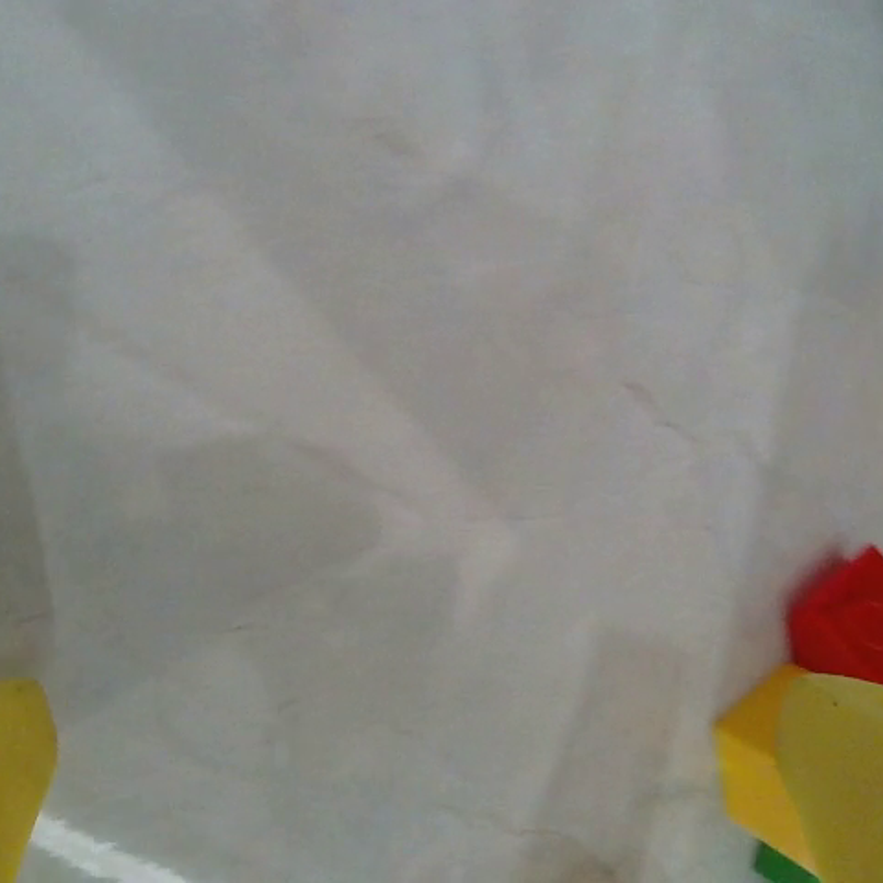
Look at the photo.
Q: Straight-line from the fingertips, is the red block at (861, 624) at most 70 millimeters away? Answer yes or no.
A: no
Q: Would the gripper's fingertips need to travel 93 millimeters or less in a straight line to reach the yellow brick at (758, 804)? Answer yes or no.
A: no
